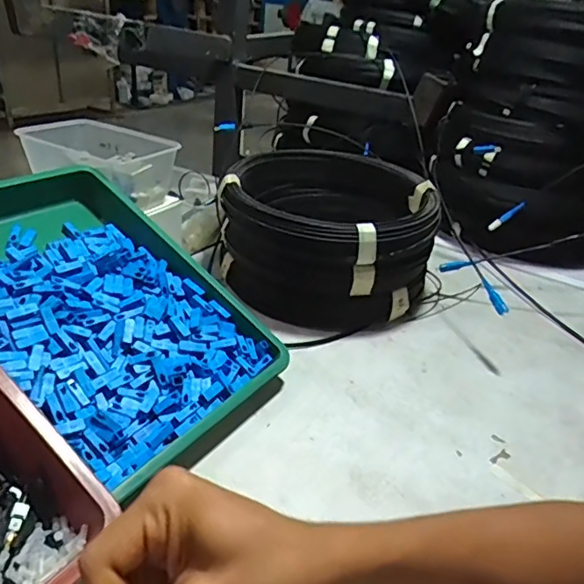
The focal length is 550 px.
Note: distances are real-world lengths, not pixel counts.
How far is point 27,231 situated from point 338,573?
0.439m

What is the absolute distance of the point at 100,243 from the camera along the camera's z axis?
0.559 m

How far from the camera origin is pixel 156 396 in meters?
0.455

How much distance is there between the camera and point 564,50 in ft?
2.212

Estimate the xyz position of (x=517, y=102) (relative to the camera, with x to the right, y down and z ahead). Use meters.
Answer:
(0.314, -0.264, 0.760)

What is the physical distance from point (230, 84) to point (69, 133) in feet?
1.161

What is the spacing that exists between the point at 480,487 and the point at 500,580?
0.550 ft

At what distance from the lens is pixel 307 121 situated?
954 millimetres

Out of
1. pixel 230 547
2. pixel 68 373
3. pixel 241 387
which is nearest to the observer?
pixel 230 547

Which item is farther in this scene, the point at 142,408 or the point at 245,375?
the point at 245,375

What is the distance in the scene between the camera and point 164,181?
2.236 ft

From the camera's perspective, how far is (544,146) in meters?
0.720

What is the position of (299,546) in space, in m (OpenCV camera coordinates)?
(0.003, 0.115, 0.247)

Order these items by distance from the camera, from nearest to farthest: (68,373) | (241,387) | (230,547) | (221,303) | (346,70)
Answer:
(230,547) < (68,373) < (241,387) < (221,303) < (346,70)

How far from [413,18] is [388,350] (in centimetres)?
65.5

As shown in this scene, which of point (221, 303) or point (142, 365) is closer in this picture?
point (142, 365)

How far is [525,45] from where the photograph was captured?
0.706m

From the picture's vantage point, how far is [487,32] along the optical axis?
0.769 metres

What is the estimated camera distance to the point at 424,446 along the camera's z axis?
0.474 metres

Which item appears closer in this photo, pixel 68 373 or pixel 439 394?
pixel 68 373

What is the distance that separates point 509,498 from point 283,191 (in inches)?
18.02

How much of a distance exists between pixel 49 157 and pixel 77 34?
0.198 m

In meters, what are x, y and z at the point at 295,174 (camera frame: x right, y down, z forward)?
(0.004, -0.167, 0.773)
